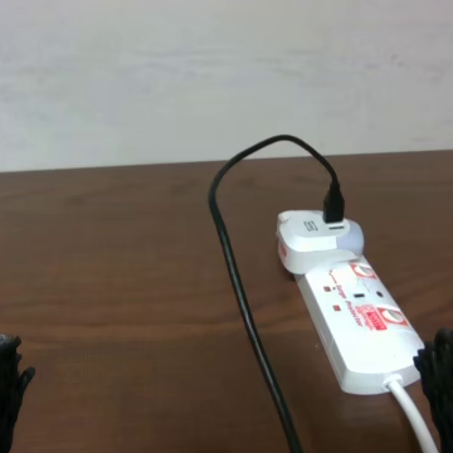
- fingers to the black plug seen at 335,200 how far
Use millimetres.
- ~280 mm
